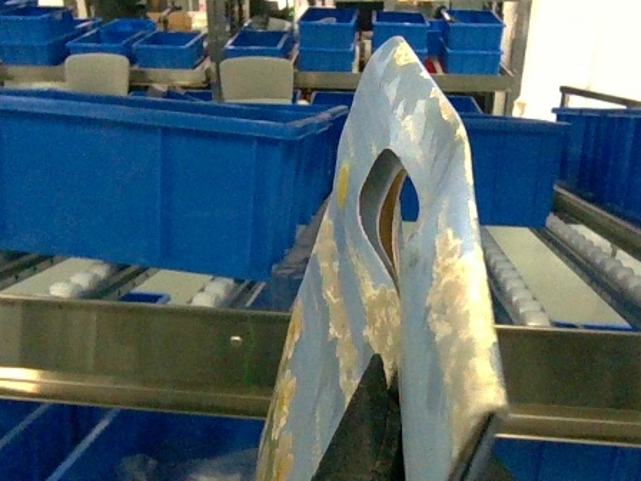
- the point at (x=342, y=282) distance to camera: 13 cm.
- depth to the point at (x=515, y=402): 47 cm.
- more remote of the point at (x=19, y=285) and the point at (x=198, y=166): The point at (x=19, y=285).
- Euclidean the point at (x=342, y=282)–the point at (x=515, y=402): 39 cm.
